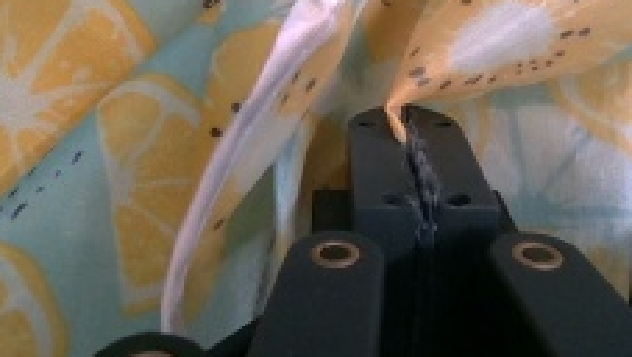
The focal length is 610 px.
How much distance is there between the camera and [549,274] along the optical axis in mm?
70

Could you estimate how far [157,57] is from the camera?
106 millimetres

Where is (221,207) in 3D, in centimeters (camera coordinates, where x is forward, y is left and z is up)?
(9.2, 1.4, -0.4)

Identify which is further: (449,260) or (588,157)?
(588,157)

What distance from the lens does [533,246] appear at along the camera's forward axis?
7.5cm

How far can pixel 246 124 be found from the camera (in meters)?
0.089

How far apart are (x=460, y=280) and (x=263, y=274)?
0.033 m

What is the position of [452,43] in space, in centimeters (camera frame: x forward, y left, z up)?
(9.3, -2.2, 2.1)

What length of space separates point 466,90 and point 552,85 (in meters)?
0.020

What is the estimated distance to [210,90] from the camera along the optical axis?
0.090 m

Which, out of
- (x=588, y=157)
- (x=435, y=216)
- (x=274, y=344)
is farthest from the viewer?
(x=588, y=157)

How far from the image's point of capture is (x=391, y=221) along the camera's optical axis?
0.080m

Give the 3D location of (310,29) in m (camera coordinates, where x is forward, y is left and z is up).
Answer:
(0.088, 0.001, 0.022)

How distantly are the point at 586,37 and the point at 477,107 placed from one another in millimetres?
25

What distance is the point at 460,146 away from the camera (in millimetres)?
92

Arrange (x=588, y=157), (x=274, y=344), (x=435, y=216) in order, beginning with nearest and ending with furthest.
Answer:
(x=274, y=344), (x=435, y=216), (x=588, y=157)

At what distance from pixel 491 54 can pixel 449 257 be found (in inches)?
1.32

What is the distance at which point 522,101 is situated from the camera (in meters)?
0.109

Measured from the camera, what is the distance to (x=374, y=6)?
4.21 inches

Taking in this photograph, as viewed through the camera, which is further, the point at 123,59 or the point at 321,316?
the point at 123,59

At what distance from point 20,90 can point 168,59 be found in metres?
0.023

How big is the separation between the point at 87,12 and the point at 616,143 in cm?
9.3

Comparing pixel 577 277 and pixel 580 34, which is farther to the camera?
pixel 580 34
